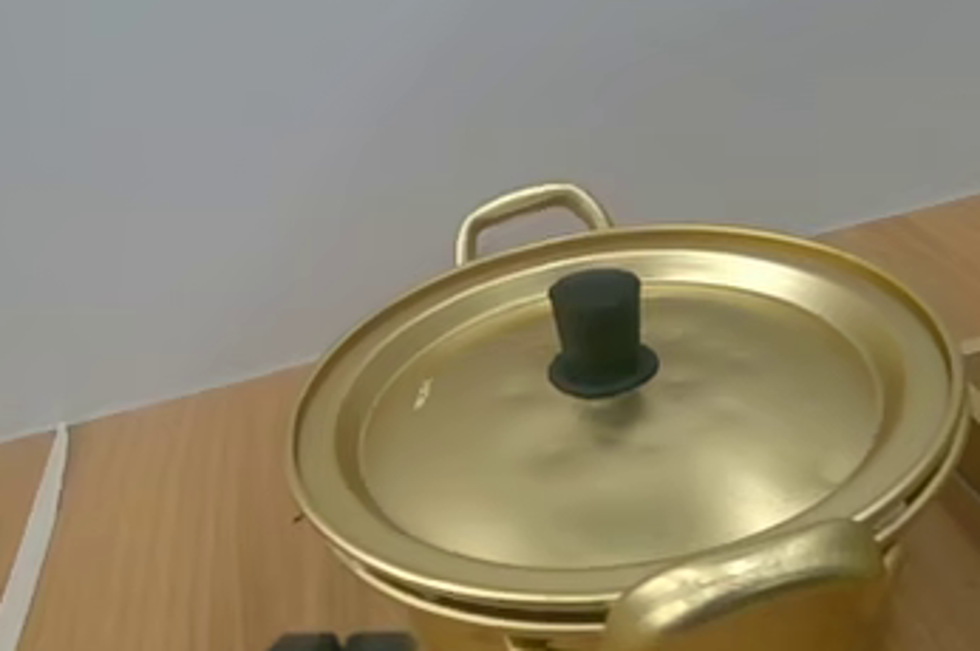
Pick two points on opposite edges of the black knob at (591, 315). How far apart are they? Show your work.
True size ~ 3.3 cm
Edge pixels: (583, 270), (608, 397)
Size in pixels = sqrt((608 - 583)**2 + (397 - 270)**2) = 129 px
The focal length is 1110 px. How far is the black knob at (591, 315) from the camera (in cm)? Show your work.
Distance = focal length * true size / size in pixels = 1110 * 3.3 / 129 = 28.4 cm
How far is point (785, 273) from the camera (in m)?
0.322
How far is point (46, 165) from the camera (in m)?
0.441
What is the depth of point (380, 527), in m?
0.261
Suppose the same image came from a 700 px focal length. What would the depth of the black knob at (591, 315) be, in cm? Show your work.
Distance = focal length * true size / size in pixels = 700 * 3.3 / 129 = 17.9 cm
